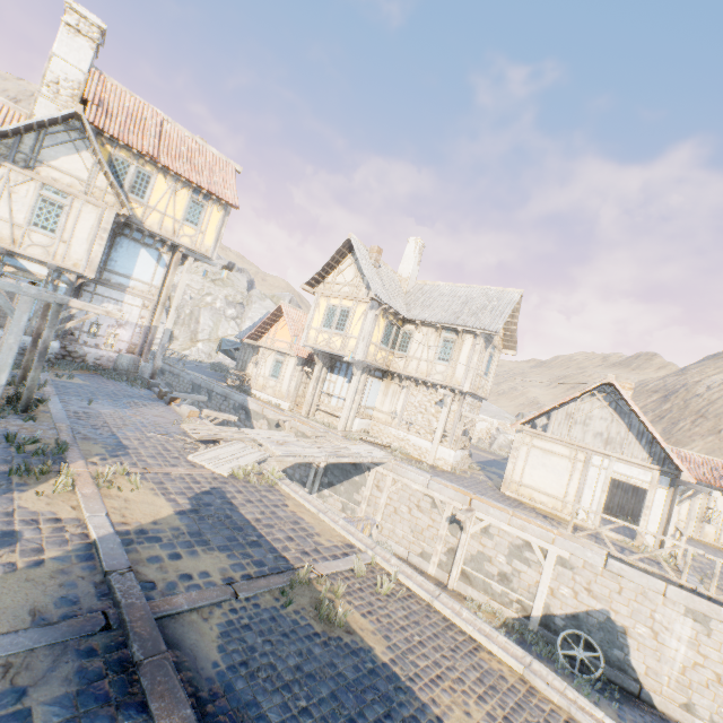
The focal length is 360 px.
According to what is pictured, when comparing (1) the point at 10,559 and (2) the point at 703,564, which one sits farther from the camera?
(2) the point at 703,564

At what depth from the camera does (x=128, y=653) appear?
345 cm

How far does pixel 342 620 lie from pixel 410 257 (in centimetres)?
2037

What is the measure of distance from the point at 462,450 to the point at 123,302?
18421 mm

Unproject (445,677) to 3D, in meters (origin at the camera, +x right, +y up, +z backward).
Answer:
(1.02, -3.82, -4.38)

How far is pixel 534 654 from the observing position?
35.4 feet

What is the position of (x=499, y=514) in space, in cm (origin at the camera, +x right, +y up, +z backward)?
(495, -548, -1294)

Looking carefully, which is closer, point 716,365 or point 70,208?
point 70,208

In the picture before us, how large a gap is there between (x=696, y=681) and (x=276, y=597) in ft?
40.9

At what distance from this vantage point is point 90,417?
996cm

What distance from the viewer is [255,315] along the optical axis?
52406 mm

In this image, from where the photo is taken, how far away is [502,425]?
34.7 m

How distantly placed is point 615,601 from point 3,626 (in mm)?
14151

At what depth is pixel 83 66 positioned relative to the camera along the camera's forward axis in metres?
15.7

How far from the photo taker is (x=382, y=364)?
19.6 metres

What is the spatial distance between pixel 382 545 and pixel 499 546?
465 centimetres

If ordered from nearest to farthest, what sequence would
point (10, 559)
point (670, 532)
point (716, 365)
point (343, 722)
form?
point (343, 722) → point (10, 559) → point (670, 532) → point (716, 365)

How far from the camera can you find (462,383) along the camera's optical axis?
17828 mm

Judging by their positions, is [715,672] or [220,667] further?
[715,672]

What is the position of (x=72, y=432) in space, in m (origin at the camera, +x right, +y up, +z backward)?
(-6.68, -1.63, -8.37)

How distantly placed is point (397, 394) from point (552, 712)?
1619 centimetres

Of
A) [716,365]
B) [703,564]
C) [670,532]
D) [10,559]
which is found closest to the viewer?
[10,559]

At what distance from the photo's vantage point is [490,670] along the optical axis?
15.5 feet
